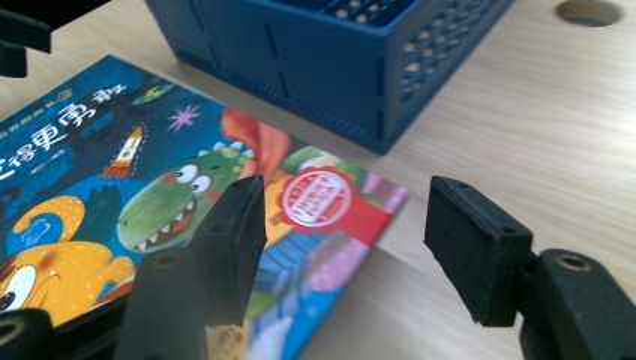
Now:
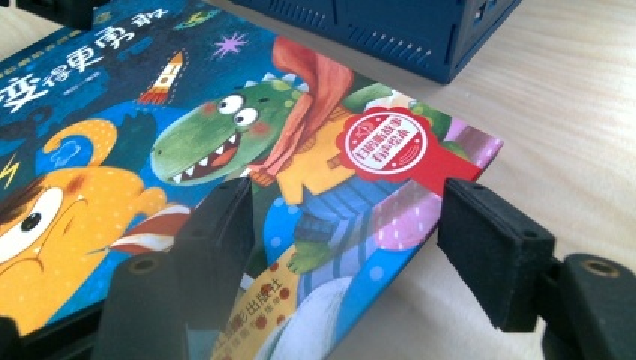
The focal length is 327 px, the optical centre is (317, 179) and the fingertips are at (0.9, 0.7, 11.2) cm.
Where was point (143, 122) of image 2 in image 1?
[108, 195]
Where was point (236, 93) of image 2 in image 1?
[191, 163]
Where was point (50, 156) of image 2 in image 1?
[20, 236]
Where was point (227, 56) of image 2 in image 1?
[182, 128]
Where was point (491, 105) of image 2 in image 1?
[421, 177]
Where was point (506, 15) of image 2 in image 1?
[439, 89]
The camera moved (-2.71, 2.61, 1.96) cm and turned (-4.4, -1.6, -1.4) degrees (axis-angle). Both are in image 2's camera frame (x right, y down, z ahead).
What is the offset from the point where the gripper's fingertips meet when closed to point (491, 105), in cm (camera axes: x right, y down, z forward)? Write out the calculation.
In image 1: (421, 177)
Lens distortion: small
Corrected for the turn = (421, 177) rotated by (4.4, 1.6, 1.4) degrees = (432, 154)
Shift in x = 432 - 491 = -59 px
Pixels from centre = 432 - 317 = 115 px
Depth = (focal length × move right - pixels from centre × move ahead) / shift = (327 × (-2.71) - 115 × 1.96) / (-59) = (-886.17 - 225.4) / (-59) = -1111.57 / (-59) = 18.8 cm
Right of the camera = (x - centre x) × depth / focal length = (491 - 317) × 18.8 / 327 = 10.0 cm
Down from the camera = (y - centre y) × depth / focal length = (105 - 179) × 18.8 / 327 = -4.3 cm
From the fingertips = (right, down, depth) - fingertips = (10.0, -4.3, 18.8) - (0.9, 0.7, 11.2) = (9.1, -5.0, 7.6) cm
Between the fingers? no
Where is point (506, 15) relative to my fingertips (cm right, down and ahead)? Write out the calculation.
In image 1: (439, 89)
Lens distortion: small
Corrected for the turn = (439, 89) rotated by (4.4, 1.6, 1.4) degrees = (455, 63)
Shift in x = 455 - 506 = -51 px
Pixels from centre = 455 - 317 = 138 px
Depth = (focal length × move right - pixels from centre × move ahead) / shift = (327 × (-2.71) - 138 × 1.96) / (-51) = (-886.17 - 270.48) / (-51) = -1156.65 / (-51) = 22.7 cm
Right of the camera = (x - centre x) × depth / focal length = (506 - 317) × 22.7 / 327 = 13.1 cm
Down from the camera = (y - centre y) × depth / focal length = (15 - 179) × 22.7 / 327 = -11.4 cm
From the fingertips = (right, down, depth) - fingertips = (13.1, -11.4, 22.7) - (0.9, 0.7, 11.2) = (12.2, -12.1, 11.5) cm
Between the fingers? no
